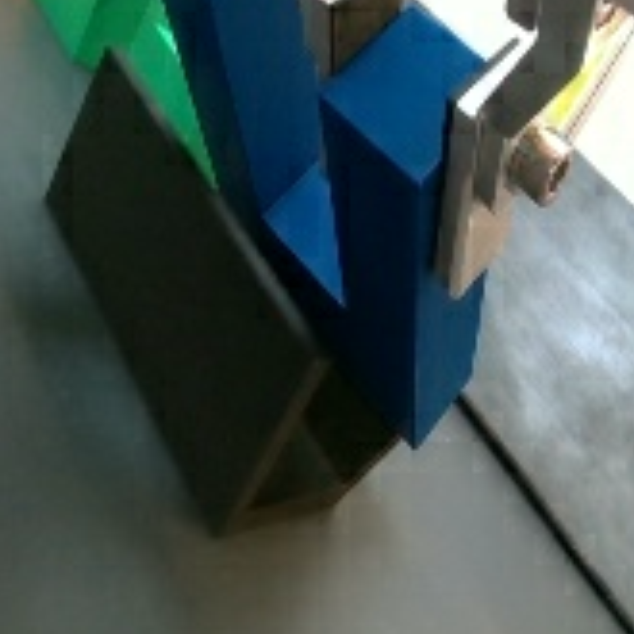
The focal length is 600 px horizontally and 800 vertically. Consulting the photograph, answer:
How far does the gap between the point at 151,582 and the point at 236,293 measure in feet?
0.19

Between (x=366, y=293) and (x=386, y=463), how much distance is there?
0.11 m

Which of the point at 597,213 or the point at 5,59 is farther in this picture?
the point at 597,213

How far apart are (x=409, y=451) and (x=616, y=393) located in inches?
6.58

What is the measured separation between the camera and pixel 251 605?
15.6cm

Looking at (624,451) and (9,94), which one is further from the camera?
(624,451)

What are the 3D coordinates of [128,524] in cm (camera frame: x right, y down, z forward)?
(-4.5, 3.8, 14.9)

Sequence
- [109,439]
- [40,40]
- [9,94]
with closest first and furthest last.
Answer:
[109,439]
[9,94]
[40,40]

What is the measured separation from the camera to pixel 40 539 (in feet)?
0.43

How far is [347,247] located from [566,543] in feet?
0.79

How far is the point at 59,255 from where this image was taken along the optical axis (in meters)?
0.20

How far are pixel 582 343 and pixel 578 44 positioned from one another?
31.6cm

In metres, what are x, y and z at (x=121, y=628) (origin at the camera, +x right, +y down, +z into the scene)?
(-0.041, 0.049, 0.129)

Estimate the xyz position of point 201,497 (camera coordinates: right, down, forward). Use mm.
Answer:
(-31, 37, 167)

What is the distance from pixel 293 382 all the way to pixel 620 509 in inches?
10.29

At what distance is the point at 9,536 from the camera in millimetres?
127

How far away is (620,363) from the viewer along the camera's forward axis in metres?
0.37

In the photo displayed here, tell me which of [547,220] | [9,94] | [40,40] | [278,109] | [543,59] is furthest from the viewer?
[547,220]

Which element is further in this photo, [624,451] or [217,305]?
[624,451]

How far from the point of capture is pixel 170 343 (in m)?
0.18

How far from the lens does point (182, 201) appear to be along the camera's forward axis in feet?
0.59

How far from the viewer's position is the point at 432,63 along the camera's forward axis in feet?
0.43

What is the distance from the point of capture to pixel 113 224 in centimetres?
19.7
